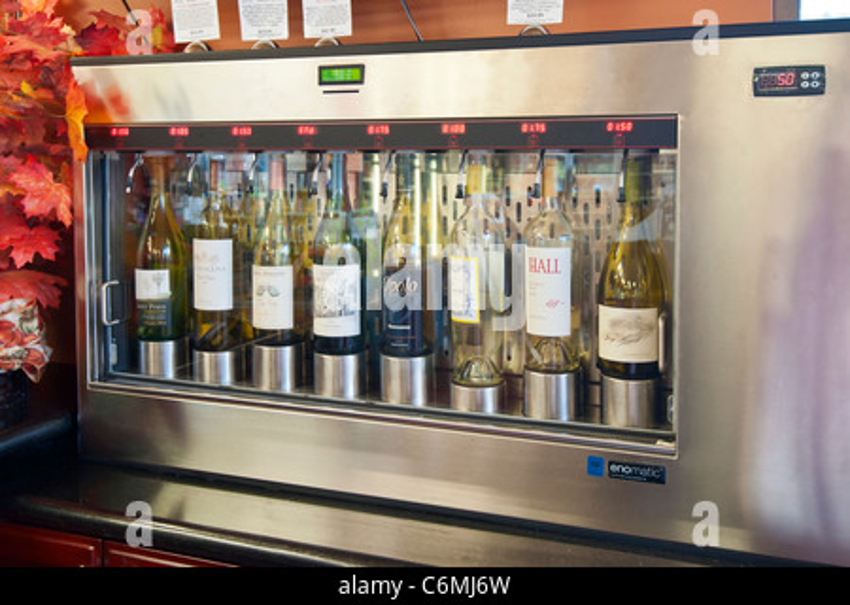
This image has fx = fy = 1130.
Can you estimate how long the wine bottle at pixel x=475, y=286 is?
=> 1.0 ft
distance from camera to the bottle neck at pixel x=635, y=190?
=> 4.6 ft
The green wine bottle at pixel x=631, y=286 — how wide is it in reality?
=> 0.3 ft
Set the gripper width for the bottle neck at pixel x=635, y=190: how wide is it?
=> 0.1 ft
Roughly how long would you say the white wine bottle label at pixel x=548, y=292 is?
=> 0.3 ft
